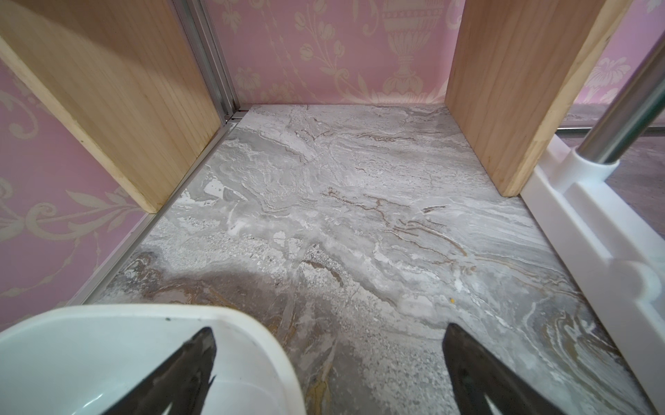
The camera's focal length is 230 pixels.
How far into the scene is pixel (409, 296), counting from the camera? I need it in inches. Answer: 6.7 in.
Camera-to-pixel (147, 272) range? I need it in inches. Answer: 7.9 in.
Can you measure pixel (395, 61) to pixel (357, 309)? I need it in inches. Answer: 13.5 in.
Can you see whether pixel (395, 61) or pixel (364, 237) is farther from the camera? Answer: Pixel (395, 61).
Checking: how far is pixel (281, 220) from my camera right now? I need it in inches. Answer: 9.0 in.
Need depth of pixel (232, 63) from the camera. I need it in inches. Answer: 15.6 in.
